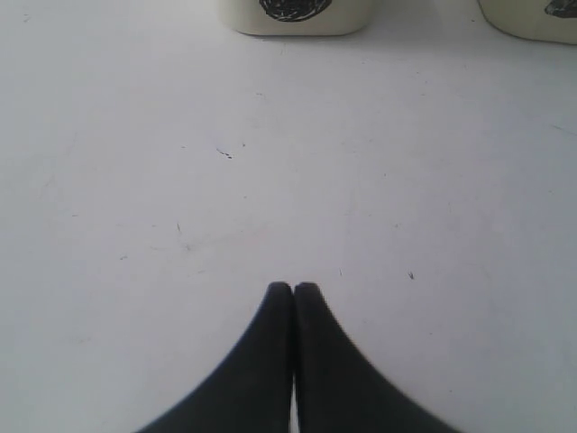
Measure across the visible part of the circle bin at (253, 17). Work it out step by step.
Physical span ≈ 14.3 cm
Opposite edges: (221, 17), (370, 17)
Span in pixels = 370 - 221 = 149 px
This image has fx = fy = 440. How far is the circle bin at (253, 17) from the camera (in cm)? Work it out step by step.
Depth = focal length * physical span / span in pixels = 440 * 14.3 / 149 = 42.2 cm
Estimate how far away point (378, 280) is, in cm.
24.9
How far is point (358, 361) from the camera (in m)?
0.08
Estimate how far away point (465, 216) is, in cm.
28.9
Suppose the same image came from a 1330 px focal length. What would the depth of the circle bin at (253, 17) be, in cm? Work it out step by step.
Depth = focal length * physical span / span in pixels = 1330 * 14.3 / 149 = 127.6 cm
